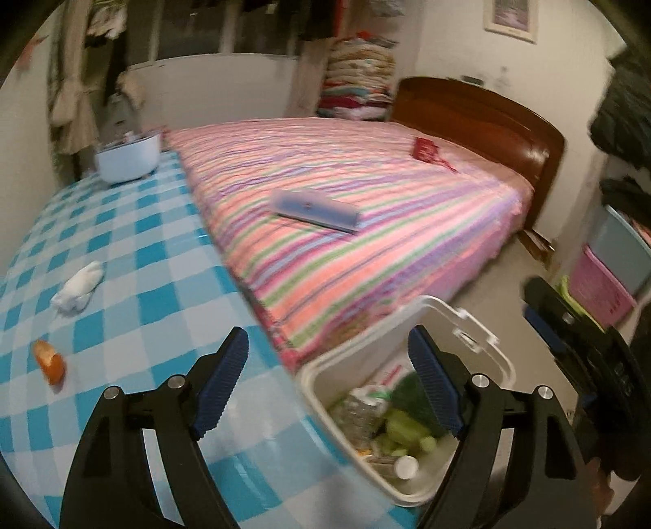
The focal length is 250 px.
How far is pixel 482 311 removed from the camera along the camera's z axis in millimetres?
928

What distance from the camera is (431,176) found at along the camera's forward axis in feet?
2.515

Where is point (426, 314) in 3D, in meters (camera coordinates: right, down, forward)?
(0.136, 0.063, 0.317)

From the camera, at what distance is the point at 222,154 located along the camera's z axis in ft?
2.263

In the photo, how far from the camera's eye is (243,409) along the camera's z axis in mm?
181

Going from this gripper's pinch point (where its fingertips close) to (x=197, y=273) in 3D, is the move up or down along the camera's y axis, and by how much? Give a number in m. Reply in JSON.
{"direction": "up", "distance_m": 0.027}

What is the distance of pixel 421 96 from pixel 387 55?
66.8 centimetres

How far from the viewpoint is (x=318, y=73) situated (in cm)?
213.1

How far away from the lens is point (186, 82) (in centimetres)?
164.0

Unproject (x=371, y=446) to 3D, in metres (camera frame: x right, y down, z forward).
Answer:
(0.062, 0.246, 0.277)

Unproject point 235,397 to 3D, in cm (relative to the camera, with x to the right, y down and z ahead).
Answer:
(-8.0, 11.4, 18.9)

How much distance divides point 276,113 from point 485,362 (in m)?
2.999

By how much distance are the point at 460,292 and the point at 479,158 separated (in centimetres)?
117.5

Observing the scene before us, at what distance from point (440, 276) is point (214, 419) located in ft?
1.949

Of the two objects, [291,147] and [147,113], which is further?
[147,113]

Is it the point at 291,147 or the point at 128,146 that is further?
the point at 291,147

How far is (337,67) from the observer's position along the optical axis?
6.769ft

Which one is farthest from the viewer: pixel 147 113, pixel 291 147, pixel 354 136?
pixel 147 113

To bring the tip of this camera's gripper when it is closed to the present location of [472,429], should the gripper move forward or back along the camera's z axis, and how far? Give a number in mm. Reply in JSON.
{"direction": "back", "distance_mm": 80}

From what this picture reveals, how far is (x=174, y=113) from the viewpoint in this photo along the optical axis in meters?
1.770

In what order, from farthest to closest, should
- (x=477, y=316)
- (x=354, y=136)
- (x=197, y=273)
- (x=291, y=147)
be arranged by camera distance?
(x=354, y=136)
(x=477, y=316)
(x=291, y=147)
(x=197, y=273)

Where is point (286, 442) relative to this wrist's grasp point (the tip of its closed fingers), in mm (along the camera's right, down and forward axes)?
(-32, 107, 34)

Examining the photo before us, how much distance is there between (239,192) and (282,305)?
0.299 meters

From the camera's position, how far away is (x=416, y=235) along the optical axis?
44.3cm

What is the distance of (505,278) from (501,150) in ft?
3.577

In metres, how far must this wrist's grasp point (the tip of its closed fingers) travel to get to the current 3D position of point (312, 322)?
0.171

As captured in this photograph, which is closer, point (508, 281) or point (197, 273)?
point (197, 273)
